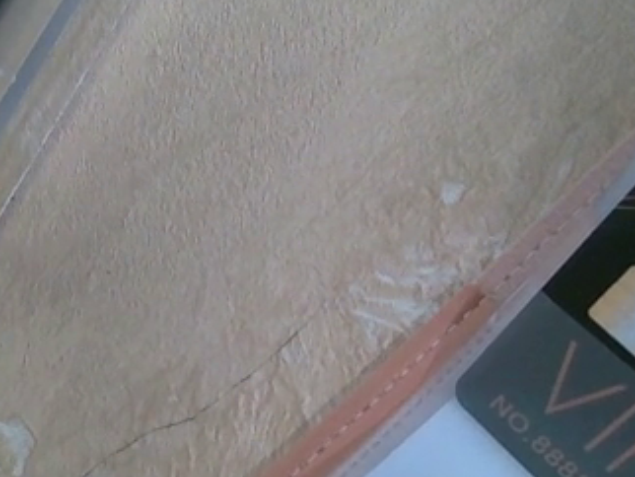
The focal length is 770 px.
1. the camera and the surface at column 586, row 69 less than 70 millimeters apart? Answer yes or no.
No
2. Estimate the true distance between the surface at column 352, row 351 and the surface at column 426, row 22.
Estimated: 53 millimeters.
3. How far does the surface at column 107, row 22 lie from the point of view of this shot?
I'd estimate 137 millimeters.
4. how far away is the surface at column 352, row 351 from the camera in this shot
Roughly 115 millimeters.
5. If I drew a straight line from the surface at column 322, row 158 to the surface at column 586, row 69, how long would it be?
approx 41 millimeters
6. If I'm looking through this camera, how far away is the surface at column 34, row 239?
Estimated at 129 millimeters.
